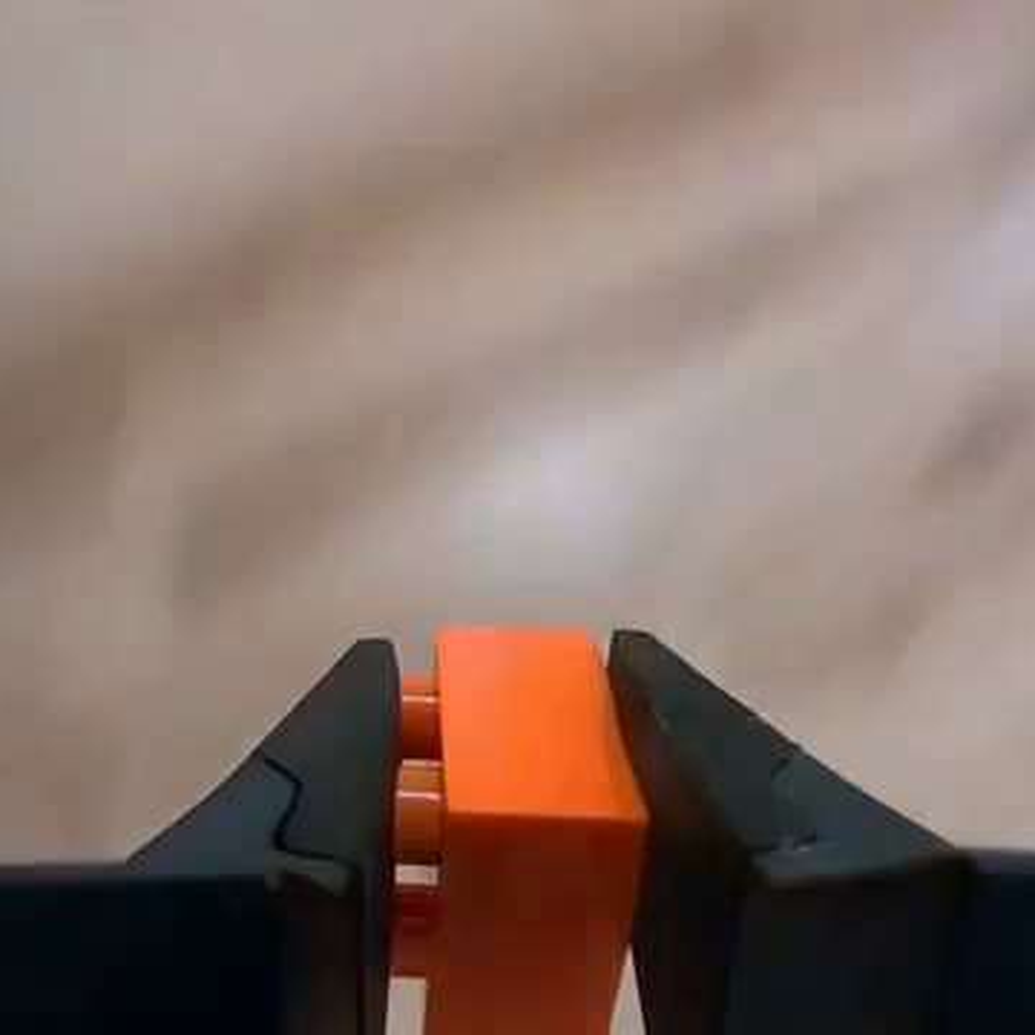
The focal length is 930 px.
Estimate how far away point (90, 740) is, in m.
0.219
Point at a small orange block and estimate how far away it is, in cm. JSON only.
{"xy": [547, 809], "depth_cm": 7.8}
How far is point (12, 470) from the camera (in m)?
0.218
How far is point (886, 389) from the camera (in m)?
0.258
